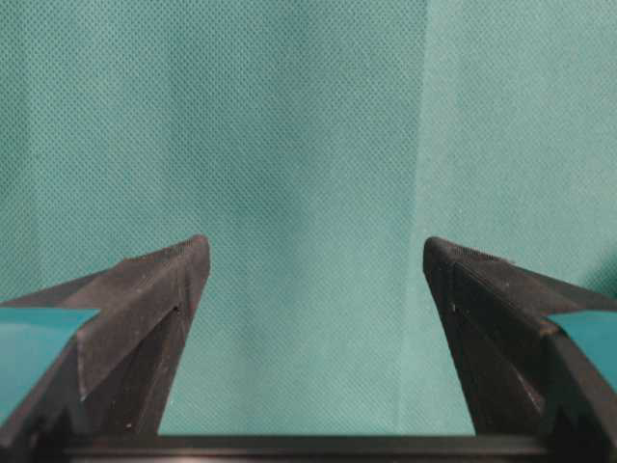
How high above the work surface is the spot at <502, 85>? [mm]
The spot at <502, 85> is 0 mm above the work surface.
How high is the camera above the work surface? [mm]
The camera is 201 mm above the work surface.
